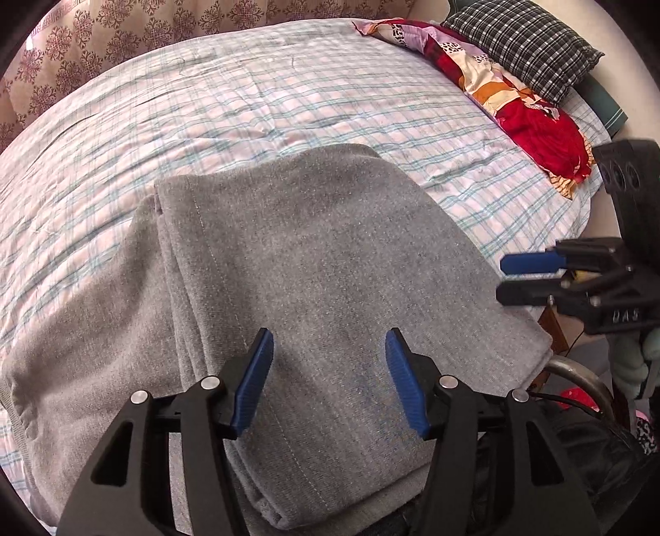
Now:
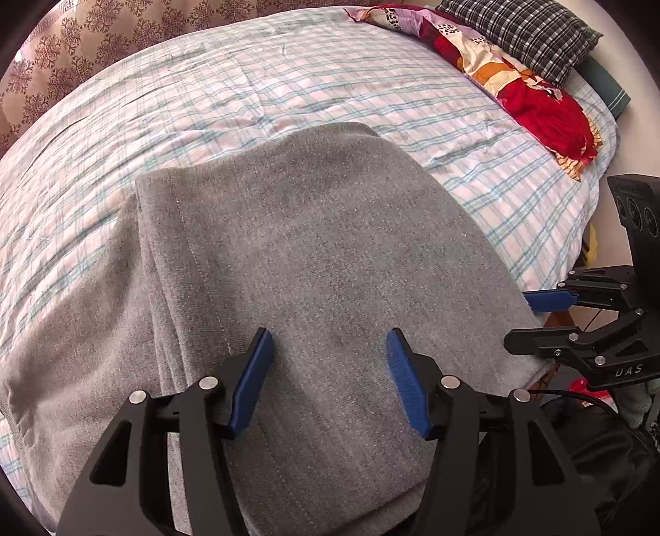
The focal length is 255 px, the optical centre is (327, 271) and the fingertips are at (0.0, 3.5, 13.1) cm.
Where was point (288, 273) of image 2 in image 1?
[301, 276]
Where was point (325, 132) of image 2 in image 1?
[334, 152]
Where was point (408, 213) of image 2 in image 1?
[406, 226]
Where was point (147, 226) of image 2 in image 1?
[168, 229]
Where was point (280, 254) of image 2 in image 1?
[293, 259]
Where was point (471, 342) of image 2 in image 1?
[465, 338]
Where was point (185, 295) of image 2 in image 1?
[207, 294]
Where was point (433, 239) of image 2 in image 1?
[429, 248]
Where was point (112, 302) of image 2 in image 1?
[127, 300]
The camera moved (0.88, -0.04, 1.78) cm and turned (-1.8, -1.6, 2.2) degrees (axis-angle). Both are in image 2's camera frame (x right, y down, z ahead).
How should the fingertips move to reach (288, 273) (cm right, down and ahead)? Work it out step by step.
Match in image 1: (301, 276)
Lens distortion: small
Without the rotation = (301, 276) rotated by (1.8, 1.6, -2.2) degrees = (308, 269)
Parallax in x = 308 - 288 = 20 px
Pixels from centre = 308 - 327 = -19 px
Depth = (focal length × move right - pixels from centre × move ahead) / parallax = (255 × 0.88 - (-19) × 1.78) / 20 = (224.4 - (-33.82)) / 20 = 258.22 / 20 = 12.9 cm
Right of the camera = (x - centre x) × depth / focal length = (288 - 327) × 12.9 / 255 = -2.0 cm
Down from the camera = (y - centre y) × depth / focal length = (273 - 271) × 12.9 / 255 = 0.1 cm
Offset = (right, down, depth) - fingertips = (-2.0, 0.1, 12.9) - (0.0, 3.5, 13.1) = (-2.0, -3.4, -0.2) cm
If I closed now, would that point be between the fingertips? no
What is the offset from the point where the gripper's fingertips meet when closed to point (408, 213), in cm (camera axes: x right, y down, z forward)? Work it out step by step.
Match in image 1: (406, 226)
Lens distortion: small
Without the rotation = (406, 226) rotated by (1.8, 1.6, -2.2) degrees = (412, 214)
Parallax in x = 412 - 408 = 4 px, too small to triangulate
Depth ≈ 15.5 cm
Right of the camera ≈ 5.2 cm
Down from the camera ≈ -3.7 cm
Offset = (right, down, depth) - fingertips = (5.2, -3.7, 15.5) - (0.0, 3.5, 13.1) = (5.2, -7.2, 2.4) cm
If I closed now, would that point be between the fingertips? no
